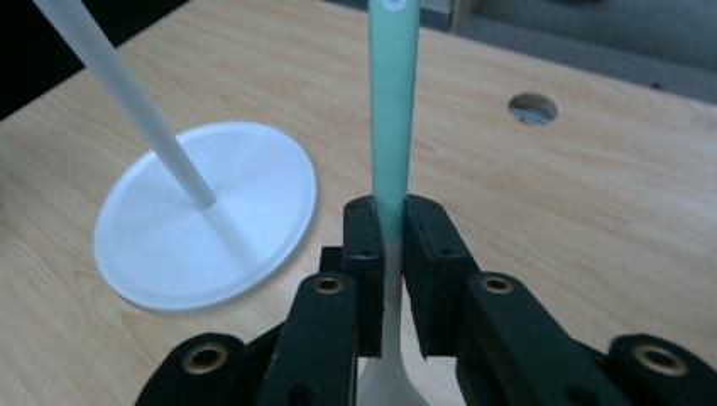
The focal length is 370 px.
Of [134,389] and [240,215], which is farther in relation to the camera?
[240,215]

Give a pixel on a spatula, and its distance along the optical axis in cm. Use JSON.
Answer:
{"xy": [393, 110], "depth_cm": 8.3}

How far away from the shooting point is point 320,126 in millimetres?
402

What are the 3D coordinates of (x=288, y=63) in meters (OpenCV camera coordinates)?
(-0.090, -0.179, 0.473)

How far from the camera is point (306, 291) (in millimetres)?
67

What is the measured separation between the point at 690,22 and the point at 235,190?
1869 mm

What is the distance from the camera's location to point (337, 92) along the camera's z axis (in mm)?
431

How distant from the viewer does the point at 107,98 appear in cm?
46.5

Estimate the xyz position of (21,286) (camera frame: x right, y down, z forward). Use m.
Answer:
(-0.296, 0.074, 0.321)

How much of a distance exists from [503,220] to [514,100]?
0.16 m

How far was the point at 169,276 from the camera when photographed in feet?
0.99

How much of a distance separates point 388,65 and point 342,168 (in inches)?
11.35

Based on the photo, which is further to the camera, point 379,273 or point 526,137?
point 526,137

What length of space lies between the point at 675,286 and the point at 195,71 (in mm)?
549

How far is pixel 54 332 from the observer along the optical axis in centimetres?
29.4

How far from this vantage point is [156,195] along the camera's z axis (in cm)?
35.4

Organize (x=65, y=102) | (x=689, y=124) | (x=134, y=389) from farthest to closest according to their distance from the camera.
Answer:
(x=65, y=102)
(x=689, y=124)
(x=134, y=389)

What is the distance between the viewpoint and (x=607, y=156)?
1.131ft
